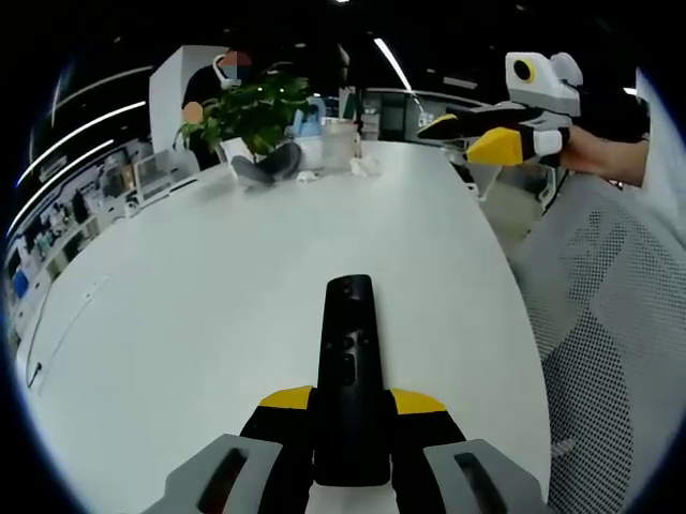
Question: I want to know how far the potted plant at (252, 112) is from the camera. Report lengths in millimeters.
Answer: 387

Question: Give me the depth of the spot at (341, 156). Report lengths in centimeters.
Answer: 49.5

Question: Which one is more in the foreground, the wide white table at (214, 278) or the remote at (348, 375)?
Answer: remote

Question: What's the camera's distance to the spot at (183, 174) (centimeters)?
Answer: 163.0

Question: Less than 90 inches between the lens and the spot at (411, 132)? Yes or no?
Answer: no

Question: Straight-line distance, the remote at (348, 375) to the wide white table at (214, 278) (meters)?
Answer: 0.184

